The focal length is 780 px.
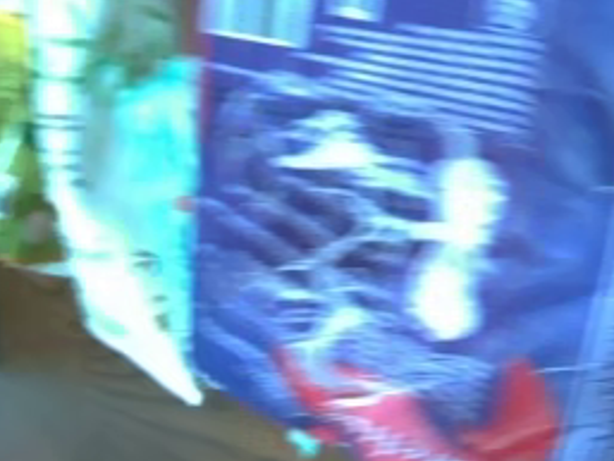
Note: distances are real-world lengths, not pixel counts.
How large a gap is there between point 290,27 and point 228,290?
0.055 meters

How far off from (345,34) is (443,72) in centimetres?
2.5

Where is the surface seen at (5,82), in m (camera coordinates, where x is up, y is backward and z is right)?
(0.057, -0.317, -0.116)

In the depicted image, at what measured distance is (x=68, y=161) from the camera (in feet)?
0.906

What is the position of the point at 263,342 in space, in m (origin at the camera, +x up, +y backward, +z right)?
(-0.023, -0.159, -0.008)

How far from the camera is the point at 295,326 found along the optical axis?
15.0cm

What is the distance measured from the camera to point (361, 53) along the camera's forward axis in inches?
5.50

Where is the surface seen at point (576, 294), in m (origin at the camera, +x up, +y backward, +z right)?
(-0.010, -0.113, 0.041)

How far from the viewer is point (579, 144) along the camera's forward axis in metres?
0.110

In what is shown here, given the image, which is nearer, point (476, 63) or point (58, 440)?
point (476, 63)

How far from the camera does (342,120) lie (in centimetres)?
14.4

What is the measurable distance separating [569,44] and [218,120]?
0.084 meters

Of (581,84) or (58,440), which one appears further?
(58,440)

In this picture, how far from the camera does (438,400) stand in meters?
0.131

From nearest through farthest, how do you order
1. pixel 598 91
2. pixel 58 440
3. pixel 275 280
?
pixel 598 91, pixel 275 280, pixel 58 440

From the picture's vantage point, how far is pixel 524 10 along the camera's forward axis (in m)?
0.114

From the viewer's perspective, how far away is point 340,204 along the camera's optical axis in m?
0.143

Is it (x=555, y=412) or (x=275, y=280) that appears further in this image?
(x=275, y=280)

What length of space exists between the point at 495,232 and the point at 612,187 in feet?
0.065

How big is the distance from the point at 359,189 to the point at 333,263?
0.048 feet

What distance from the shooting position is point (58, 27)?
0.850ft

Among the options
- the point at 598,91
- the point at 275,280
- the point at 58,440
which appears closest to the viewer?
the point at 598,91
